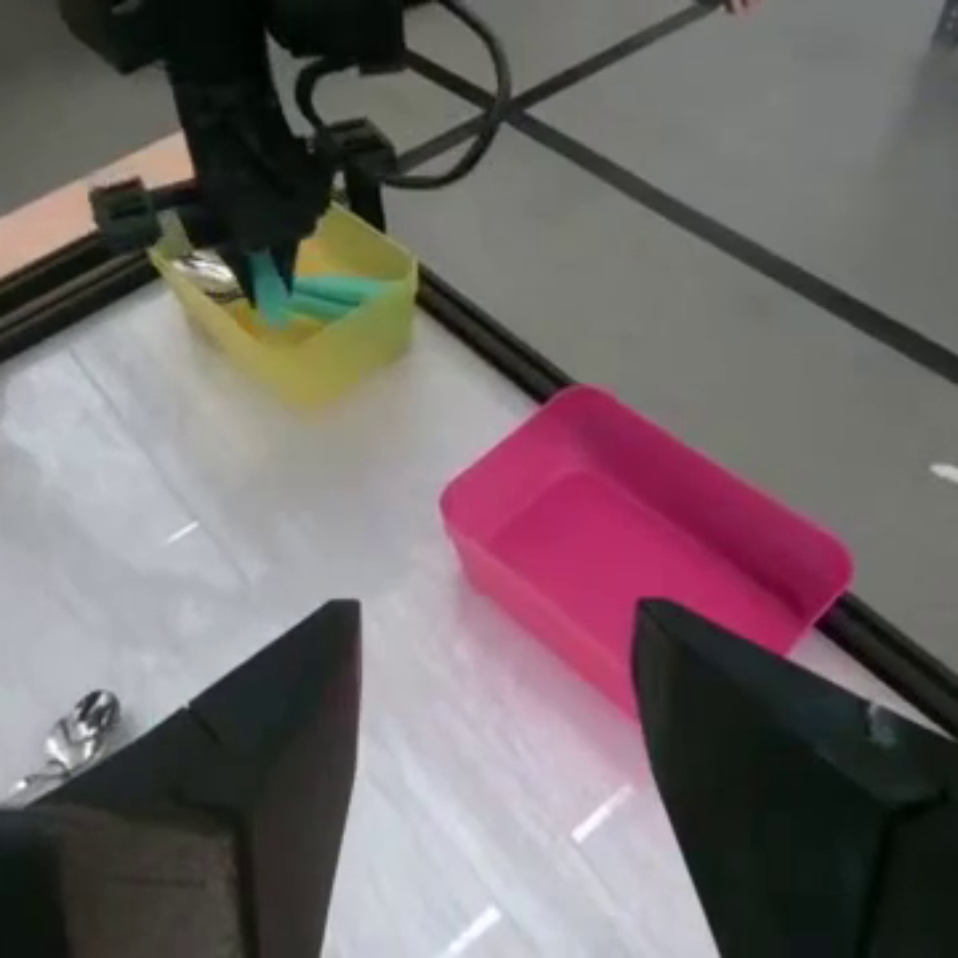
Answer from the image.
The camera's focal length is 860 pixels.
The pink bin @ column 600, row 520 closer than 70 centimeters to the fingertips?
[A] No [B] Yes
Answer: [B]
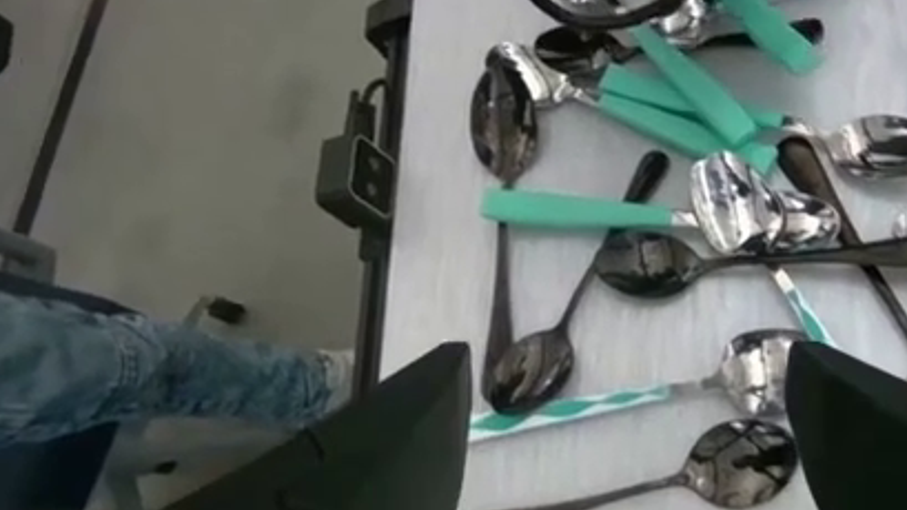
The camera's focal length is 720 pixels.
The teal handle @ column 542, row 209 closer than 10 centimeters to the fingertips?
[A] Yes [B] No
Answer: [B]
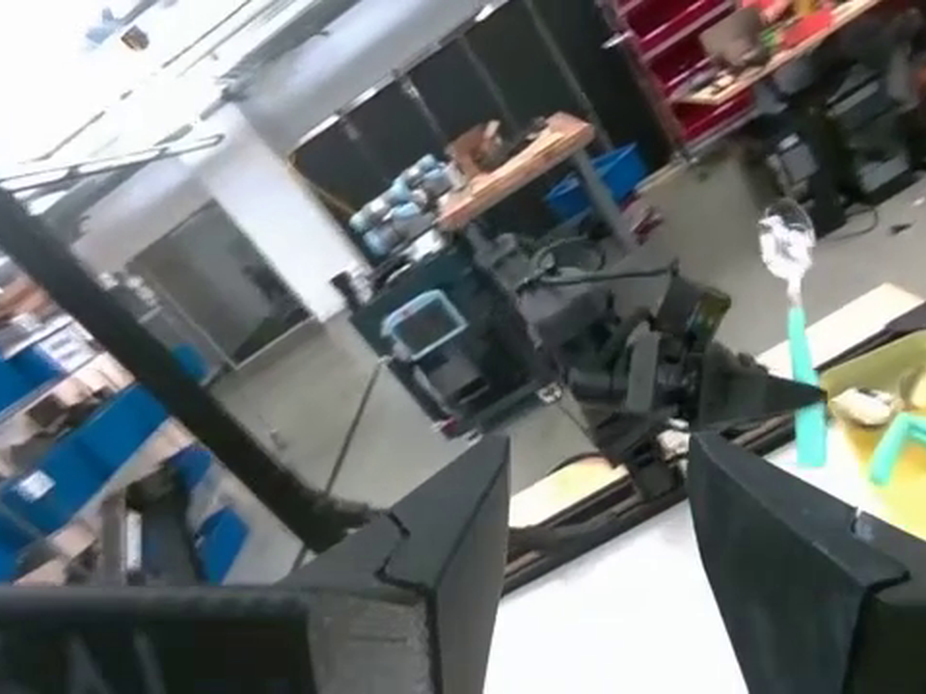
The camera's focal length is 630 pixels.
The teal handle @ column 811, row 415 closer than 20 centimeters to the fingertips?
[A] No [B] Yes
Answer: [A]
